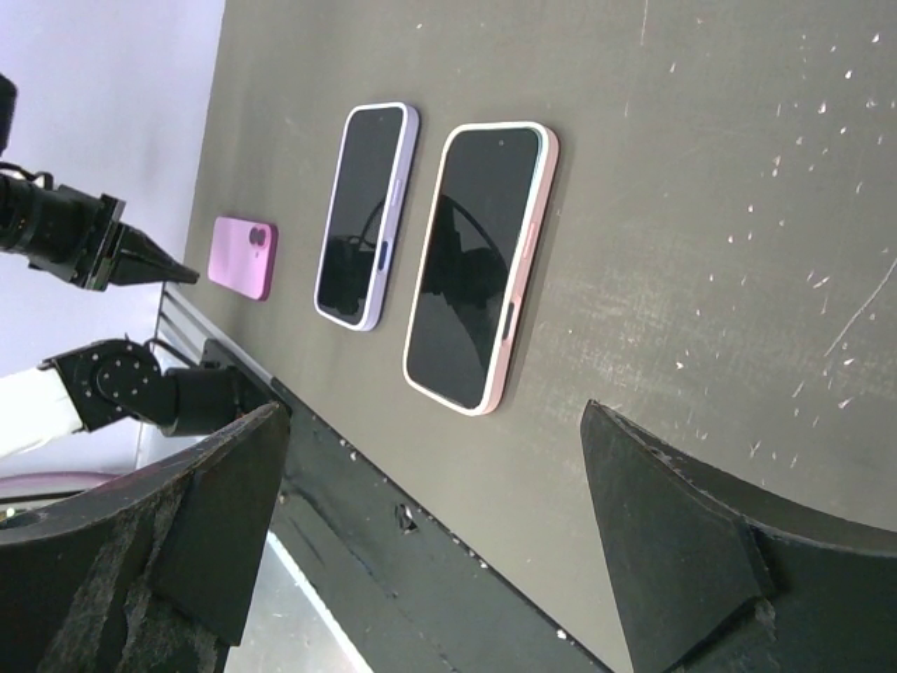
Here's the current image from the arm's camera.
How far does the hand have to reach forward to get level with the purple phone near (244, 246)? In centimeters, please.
Roughly 33.4 cm.
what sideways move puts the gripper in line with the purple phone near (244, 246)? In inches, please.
7.6 in to the left.
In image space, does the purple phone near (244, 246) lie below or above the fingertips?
Above.
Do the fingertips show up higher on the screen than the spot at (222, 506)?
Yes.
